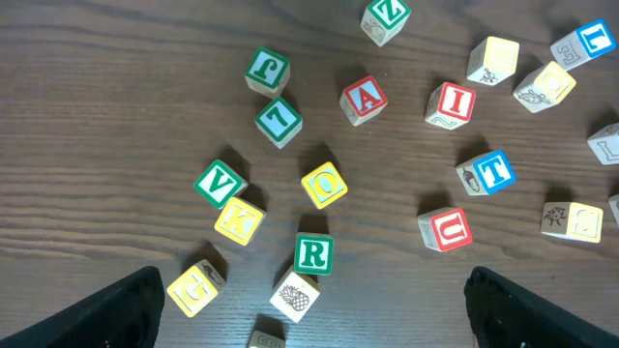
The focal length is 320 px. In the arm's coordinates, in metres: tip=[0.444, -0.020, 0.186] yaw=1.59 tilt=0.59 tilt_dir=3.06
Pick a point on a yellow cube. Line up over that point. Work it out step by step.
Yellow cube: pixel (323, 184)
Where the gripper would land: (297, 242)
Error right in the image ~ 0.021 m
Error up in the image ~ 0.047 m
Image right, in the arm's axes = (cos(yaw), sin(yaw)) = (cos(1.59), sin(1.59)) = (-0.019, 1.000)
Image up, in the arm's axes = (-sin(yaw), cos(yaw)) = (-1.000, -0.019)
Move = error right * image right + error up * image up = 0.021 * (-0.019, 1.000) + 0.047 * (-1.000, -0.019) = (-0.047, 0.020) m
Goal = tip + move = (0.444, -0.020) + (-0.047, 0.020) = (0.397, 0.000) m
Distance to move = sqrt((-0.047)**2 + 0.020**2) = 0.051 m
Lined up already (within 0.02 m)? 0.051 >= 0.02, so no
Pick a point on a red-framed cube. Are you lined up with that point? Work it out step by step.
Red-framed cube: pixel (364, 101)
Where the gripper would land: (297, 242)
Error right in the image ~ 0.055 m
Error up in the image ~ 0.118 m
Image right, in the arm's axes = (cos(yaw), sin(yaw)) = (cos(1.59), sin(1.59)) = (-0.019, 1.000)
Image up, in the arm's axes = (-sin(yaw), cos(yaw)) = (-1.000, -0.019)
Move = error right * image right + error up * image up = 0.055 * (-0.019, 1.000) + 0.118 * (-1.000, -0.019) = (-0.119, 0.053) m
Goal = tip + move = (0.444, -0.020) + (-0.119, 0.053) = (0.325, 0.033) m
Distance to move = sqrt((-0.119)**2 + 0.053**2) = 0.130 m
Lined up (within 0.02 m)? 0.130 >= 0.02, so no
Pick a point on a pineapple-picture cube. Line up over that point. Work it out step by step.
Pineapple-picture cube: pixel (295, 294)
Where the gripper would land: (297, 242)
Error right in the image ~ -0.001 m
Error up in the image ~ -0.041 m
Image right, in the arm's axes = (cos(yaw), sin(yaw)) = (cos(1.59), sin(1.59)) = (-0.019, 1.000)
Image up, in the arm's axes = (-sin(yaw), cos(yaw)) = (-1.000, -0.019)
Move = error right * image right + error up * image up = -0.001 * (-0.019, 1.000) + (-0.041) * (-1.000, -0.019) = (0.041, 0.000) m
Goal = tip + move = (0.444, -0.020) + (0.041, 0.000) = (0.485, -0.020) m
Distance to move = sqrt(0.041**2 + 0.000**2) = 0.041 m
Lined up already (within 0.02 m)? 0.041 >= 0.02, so no
